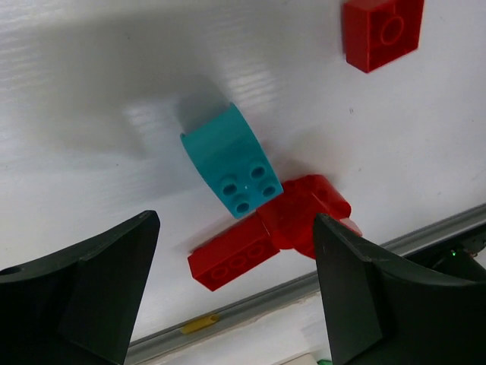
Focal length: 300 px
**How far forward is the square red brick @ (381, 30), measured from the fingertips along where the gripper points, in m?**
About 0.067 m along the axis.

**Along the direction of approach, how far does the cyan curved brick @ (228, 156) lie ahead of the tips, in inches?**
That'd be 0.7 in.

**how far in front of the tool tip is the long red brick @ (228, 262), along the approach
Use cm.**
The long red brick @ (228, 262): 1.5 cm.

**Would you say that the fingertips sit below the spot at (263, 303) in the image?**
No.

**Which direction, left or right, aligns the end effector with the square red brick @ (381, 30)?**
Confirmed: right.

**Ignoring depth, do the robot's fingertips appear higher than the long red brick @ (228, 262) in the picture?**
Yes.

